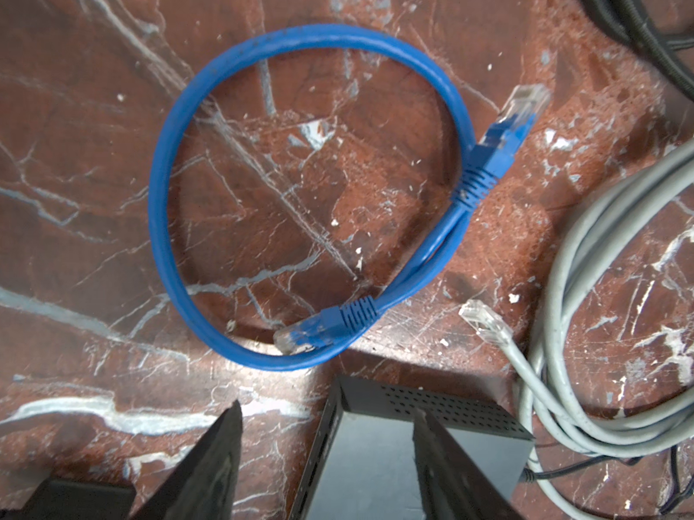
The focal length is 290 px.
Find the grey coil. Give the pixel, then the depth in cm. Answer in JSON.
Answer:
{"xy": [548, 360], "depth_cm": 14.8}

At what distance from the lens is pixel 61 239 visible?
0.094 metres

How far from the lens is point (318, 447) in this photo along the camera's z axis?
13.1 centimetres

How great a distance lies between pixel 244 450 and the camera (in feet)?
0.432

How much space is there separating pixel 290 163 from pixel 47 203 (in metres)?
0.083

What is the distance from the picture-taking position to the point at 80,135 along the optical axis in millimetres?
90

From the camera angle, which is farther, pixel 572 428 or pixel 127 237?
pixel 572 428

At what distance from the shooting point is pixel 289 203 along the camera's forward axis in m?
0.114

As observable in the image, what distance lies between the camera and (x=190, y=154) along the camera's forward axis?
0.101m

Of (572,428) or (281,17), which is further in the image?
(572,428)

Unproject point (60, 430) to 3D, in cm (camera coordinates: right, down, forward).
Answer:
(-11.3, 6.3, 10.7)

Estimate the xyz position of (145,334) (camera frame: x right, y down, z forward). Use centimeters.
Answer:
(-7.9, 2.7, 10.9)

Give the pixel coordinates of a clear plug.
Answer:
(527, 99)

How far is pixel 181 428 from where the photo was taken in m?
0.121

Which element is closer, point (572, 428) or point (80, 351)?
point (80, 351)

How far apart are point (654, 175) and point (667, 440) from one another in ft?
0.549

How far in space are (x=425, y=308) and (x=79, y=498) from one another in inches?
6.32

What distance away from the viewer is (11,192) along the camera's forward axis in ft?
0.287

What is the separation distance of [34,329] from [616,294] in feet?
0.906

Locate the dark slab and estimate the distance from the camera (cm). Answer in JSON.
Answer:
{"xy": [362, 454], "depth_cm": 11.9}
